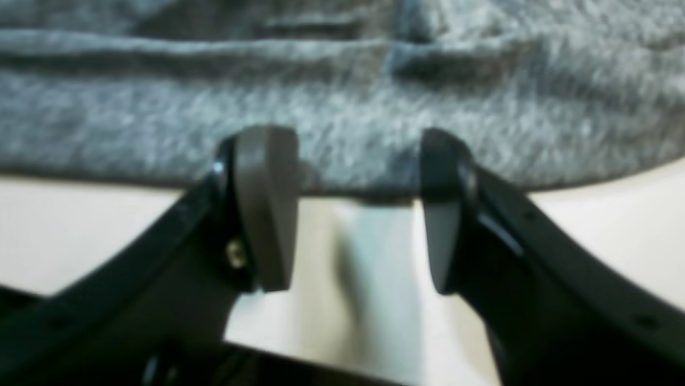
the surface at [116, 5] to the surface at [515, 141] straight line ... 14.8 cm
the surface at [213, 125] to the surface at [666, 153] dist ... 15.4 cm
the surface at [639, 148]–the surface at [307, 269] distance ... 11.6 cm
viewer distance to the surface at [323, 261] ... 13.4 cm
the surface at [666, 153] depth estimate ... 12.3 cm
distance from camera to the surface at [639, 148] ... 12.3 cm
